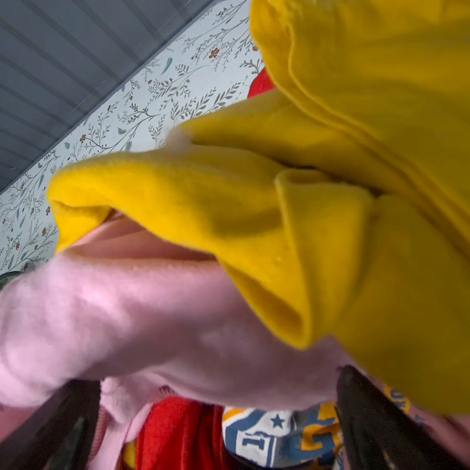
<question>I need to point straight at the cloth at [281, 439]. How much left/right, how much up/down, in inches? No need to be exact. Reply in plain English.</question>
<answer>The offset is 1 inch right and 3 inches down.</answer>
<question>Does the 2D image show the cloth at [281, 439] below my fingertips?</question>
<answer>Yes.</answer>
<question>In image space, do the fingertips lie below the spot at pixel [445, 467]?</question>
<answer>No.</answer>
